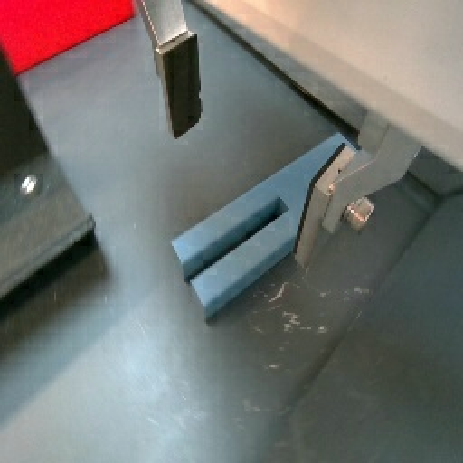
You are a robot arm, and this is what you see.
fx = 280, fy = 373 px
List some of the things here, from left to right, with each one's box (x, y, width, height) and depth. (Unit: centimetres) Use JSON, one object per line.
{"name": "black metal bracket", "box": [0, 51, 94, 246], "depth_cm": 18.9}
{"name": "blue slotted block", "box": [172, 134, 177, 184], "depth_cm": 18.7}

